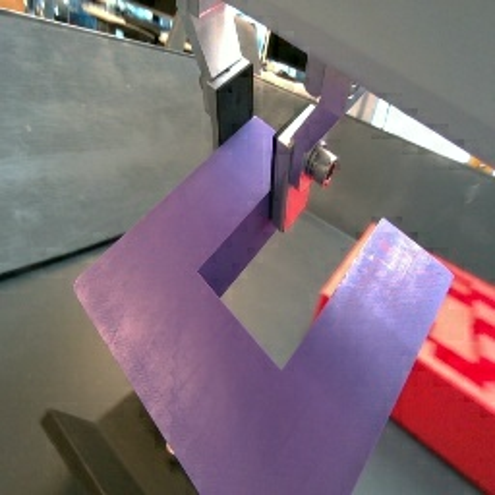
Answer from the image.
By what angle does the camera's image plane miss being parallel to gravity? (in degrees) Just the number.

26

